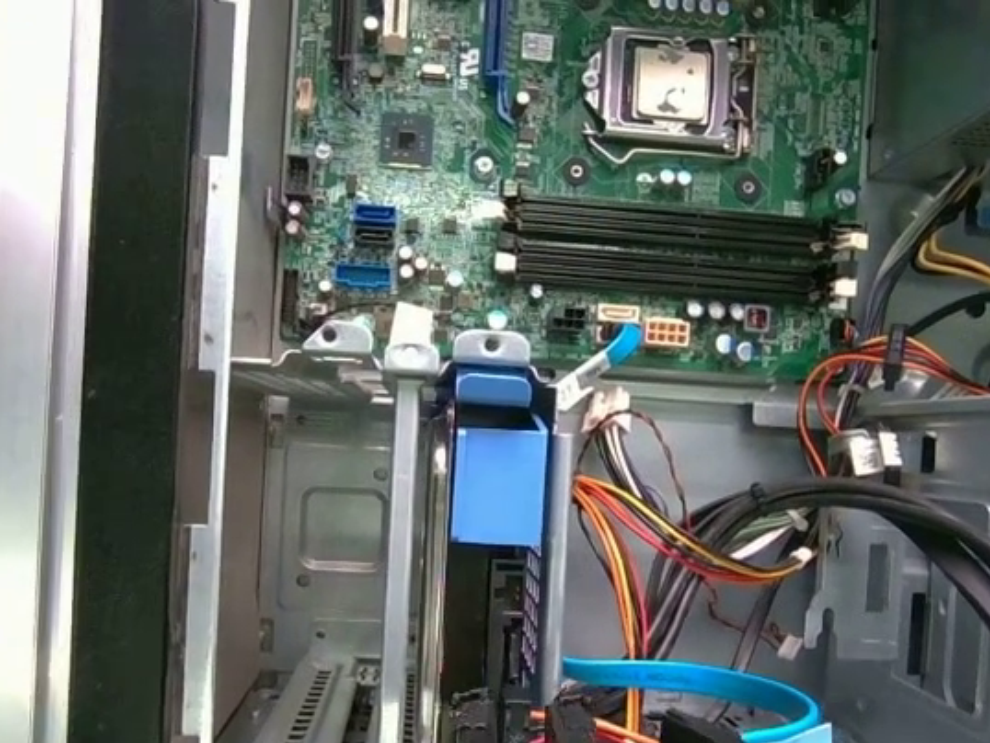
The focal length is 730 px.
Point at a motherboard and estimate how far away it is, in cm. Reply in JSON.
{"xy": [549, 170], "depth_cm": 30.9}
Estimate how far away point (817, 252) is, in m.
0.310
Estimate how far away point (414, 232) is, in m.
0.305
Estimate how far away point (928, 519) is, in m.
0.233
